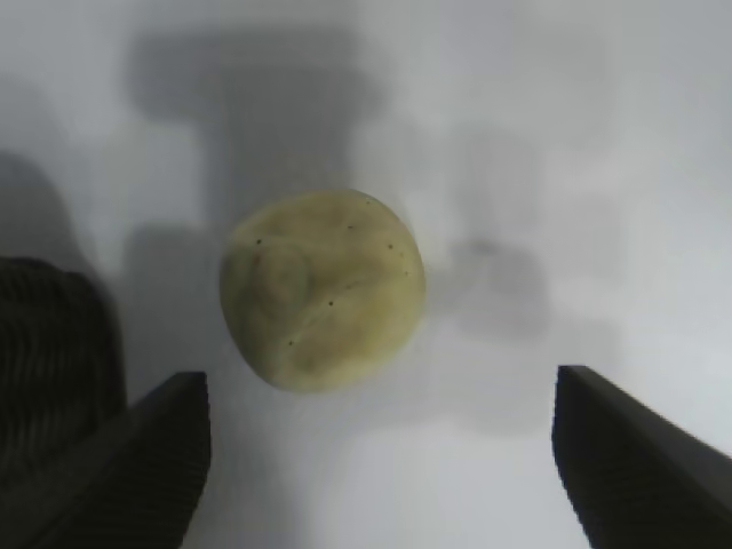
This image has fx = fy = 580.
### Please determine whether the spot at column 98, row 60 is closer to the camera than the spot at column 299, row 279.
No

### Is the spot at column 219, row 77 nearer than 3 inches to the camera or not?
No

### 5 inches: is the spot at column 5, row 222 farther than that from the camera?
Yes

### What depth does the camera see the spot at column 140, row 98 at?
Looks like 7.8 inches.

